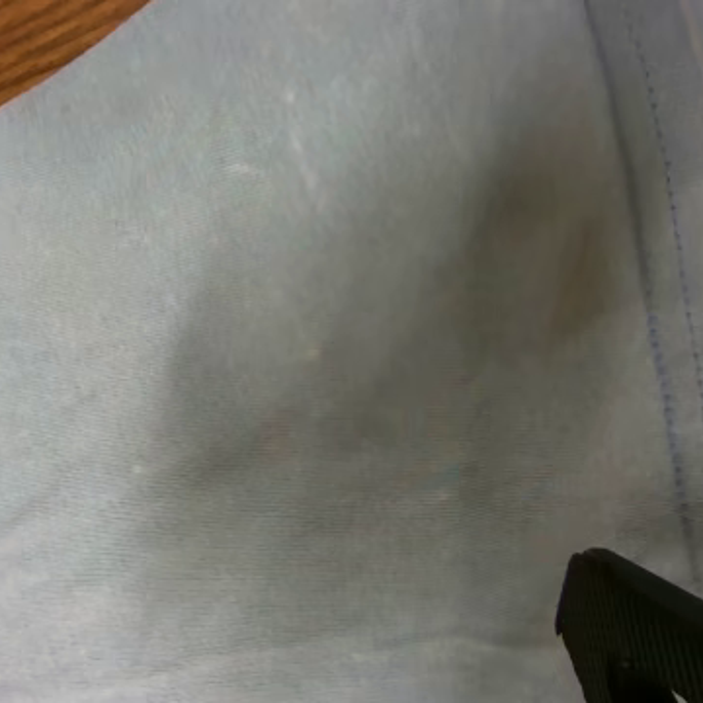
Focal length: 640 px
* **the grey garment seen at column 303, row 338 left/right from fingers:** right: 0.8 cm
* **remaining stroke from the gripper tips to the grey garment:** 6.2 cm
